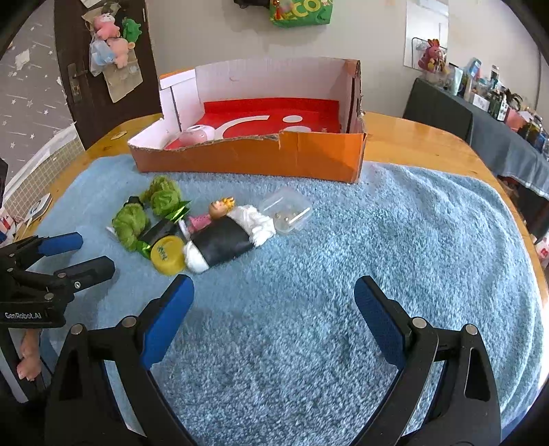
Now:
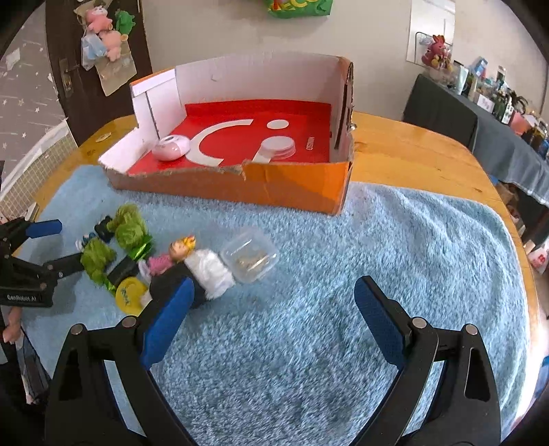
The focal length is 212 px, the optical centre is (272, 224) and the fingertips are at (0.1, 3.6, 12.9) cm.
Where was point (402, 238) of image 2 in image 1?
[411, 201]
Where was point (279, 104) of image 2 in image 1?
[292, 102]
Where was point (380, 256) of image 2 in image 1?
[395, 212]
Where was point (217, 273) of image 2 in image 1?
[261, 220]
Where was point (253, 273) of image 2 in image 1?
[290, 224]
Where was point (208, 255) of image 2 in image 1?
[250, 208]
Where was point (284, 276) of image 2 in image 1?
[317, 227]
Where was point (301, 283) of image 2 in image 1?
[333, 231]
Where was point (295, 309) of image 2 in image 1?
[331, 252]
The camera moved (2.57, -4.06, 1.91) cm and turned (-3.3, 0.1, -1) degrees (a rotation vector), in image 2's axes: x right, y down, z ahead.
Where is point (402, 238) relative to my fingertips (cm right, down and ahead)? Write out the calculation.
Same point in image 1: (411, 201)
Lens distortion: too large to triangulate
Depth by eye ≈ 13.8 cm
Right of the camera ≈ 9.8 cm
Down from the camera ≈ 1.1 cm
From the fingertips = (right, down, depth) - fingertips = (9.8, 1.1, 13.8) - (0.1, 3.6, 12.9) = (9.7, -2.5, 0.9) cm
Between the fingers? no
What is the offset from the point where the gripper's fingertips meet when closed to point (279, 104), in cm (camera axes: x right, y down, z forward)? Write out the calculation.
Same point in image 1: (292, 102)
Lens distortion: too large to triangulate
Depth by eye ≈ 26.6 cm
Right of the camera ≈ 0.9 cm
Down from the camera ≈ -17.0 cm
From the fingertips = (right, down, depth) - fingertips = (0.9, -17.0, 26.6) - (0.1, 3.6, 12.9) = (0.8, -20.6, 13.7) cm
Between the fingers? no
